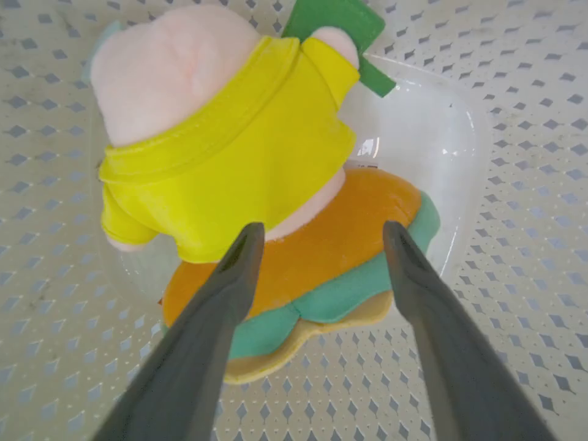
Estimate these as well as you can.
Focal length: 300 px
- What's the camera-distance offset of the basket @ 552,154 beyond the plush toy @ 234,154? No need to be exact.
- 25 mm.
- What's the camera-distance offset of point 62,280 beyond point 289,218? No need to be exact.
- 45 mm.
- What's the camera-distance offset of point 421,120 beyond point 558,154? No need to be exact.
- 53 mm.
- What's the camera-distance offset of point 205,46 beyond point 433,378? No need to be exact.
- 52 mm.
